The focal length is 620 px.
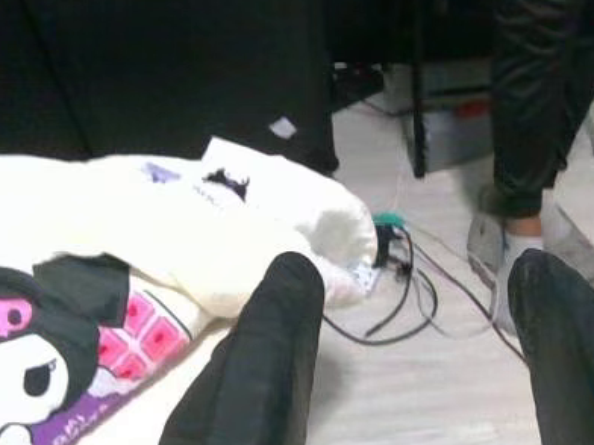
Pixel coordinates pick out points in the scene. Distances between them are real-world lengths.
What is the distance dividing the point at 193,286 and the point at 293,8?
2.073 ft

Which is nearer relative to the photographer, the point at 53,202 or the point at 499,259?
the point at 53,202

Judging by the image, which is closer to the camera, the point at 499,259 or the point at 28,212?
the point at 28,212

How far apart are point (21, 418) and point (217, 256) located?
0.536ft

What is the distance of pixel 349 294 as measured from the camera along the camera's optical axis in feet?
2.025

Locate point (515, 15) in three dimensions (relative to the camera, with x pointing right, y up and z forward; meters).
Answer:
(0.303, 0.286, 0.817)

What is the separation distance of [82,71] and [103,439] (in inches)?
28.40

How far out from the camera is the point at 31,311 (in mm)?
412

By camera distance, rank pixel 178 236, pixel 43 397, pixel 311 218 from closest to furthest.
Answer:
pixel 43 397 < pixel 178 236 < pixel 311 218

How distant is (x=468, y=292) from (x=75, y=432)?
0.764 metres

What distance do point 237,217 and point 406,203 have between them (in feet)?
2.539

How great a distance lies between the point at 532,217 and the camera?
0.994 m

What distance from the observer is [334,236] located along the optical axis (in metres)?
0.573

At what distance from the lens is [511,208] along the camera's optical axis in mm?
998

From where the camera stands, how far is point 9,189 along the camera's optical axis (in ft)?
1.483

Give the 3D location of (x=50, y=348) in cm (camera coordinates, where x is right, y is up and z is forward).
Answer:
(-15.7, -8.1, 40.6)

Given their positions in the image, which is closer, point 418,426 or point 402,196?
point 418,426

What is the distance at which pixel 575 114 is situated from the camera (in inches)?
38.58

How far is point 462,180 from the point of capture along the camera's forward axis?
4.073 ft

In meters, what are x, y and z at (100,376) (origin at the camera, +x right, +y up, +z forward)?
(-0.131, -0.104, 0.425)

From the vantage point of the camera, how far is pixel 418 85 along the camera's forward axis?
117.5 centimetres

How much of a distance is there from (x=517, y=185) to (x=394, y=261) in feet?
0.830

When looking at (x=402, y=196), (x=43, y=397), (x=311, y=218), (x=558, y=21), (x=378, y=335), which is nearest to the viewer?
(x=43, y=397)
